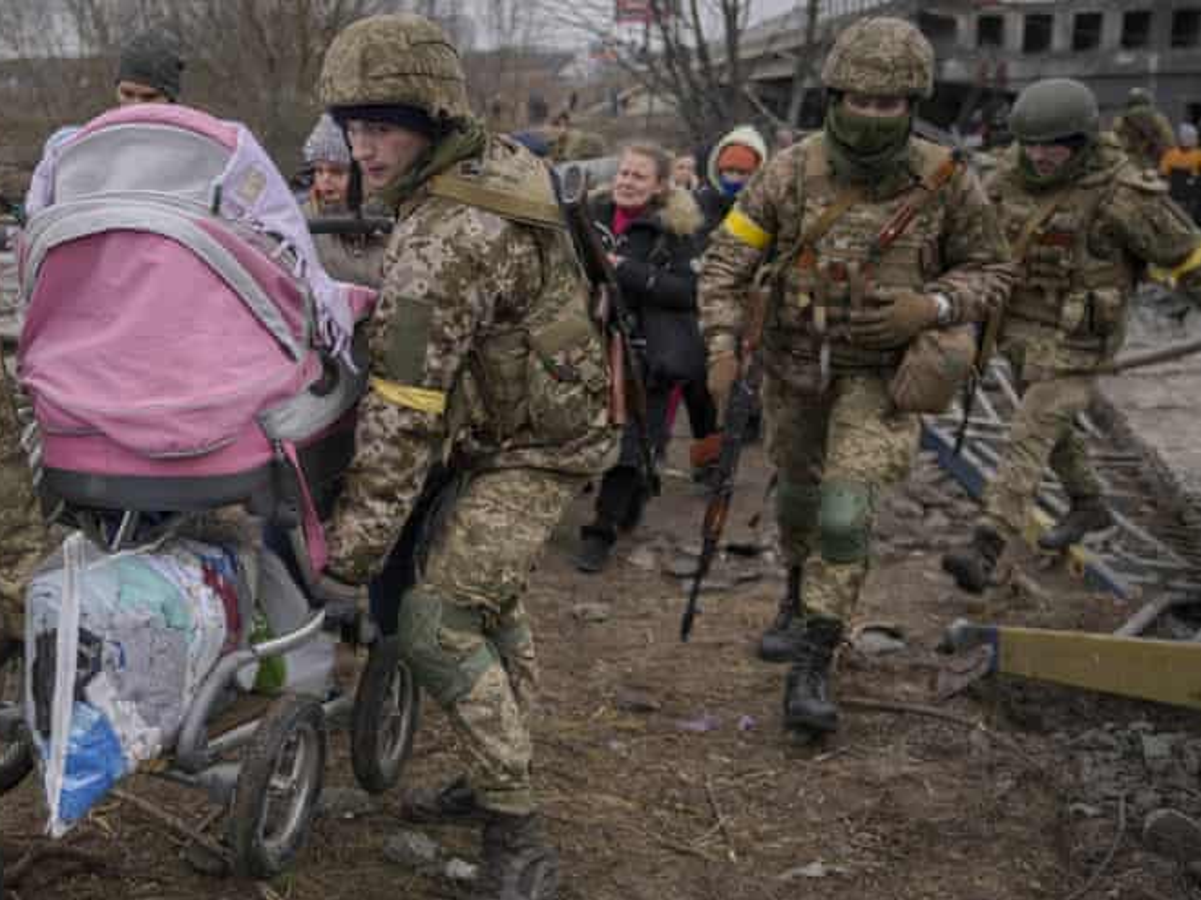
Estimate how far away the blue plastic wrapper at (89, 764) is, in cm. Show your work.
Endpoints: (89, 703), (66, 829)
Real size ≈ 26.3 cm
Size in pixels = √((89 − 66)² + (829 − 703)²) = 128 px
Focal length ≈ 1450 px
Distance from the camera = focal length × real size ÷ size in pixels = 1450 × 26.3 ÷ 128 = 297.9 cm
